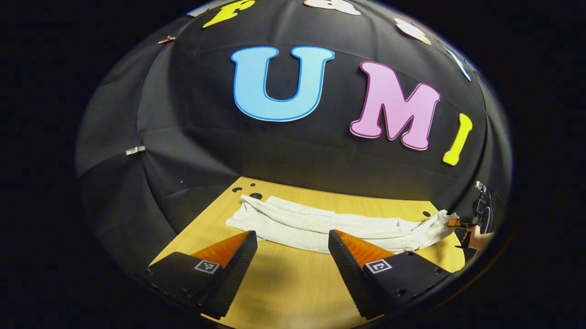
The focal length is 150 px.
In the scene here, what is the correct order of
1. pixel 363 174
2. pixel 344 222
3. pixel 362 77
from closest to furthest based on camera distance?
pixel 362 77 < pixel 344 222 < pixel 363 174

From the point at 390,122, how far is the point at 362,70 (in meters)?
0.216

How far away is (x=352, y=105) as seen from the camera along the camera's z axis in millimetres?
393

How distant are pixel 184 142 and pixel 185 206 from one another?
0.380 m

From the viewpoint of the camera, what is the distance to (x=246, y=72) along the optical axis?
372mm

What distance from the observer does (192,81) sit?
393 mm

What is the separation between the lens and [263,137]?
1.679 ft

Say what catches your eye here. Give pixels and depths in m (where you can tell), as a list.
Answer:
- trousers (320, 226): 0.433 m
- table (284, 293)
- small metal clip (135, 150)

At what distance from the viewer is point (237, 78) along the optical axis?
38.6 centimetres

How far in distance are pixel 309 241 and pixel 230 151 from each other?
0.492 metres

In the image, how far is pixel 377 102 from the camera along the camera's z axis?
1.191ft

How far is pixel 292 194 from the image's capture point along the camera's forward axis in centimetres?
62.0

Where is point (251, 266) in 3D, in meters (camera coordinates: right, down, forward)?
(-0.103, 0.281, 0.276)

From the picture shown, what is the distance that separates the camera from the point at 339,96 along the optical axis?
0.385 m

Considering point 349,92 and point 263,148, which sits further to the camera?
point 263,148

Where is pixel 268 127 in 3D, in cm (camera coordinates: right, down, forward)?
(-8.2, -15.8, 48.2)

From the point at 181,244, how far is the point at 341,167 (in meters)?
0.627
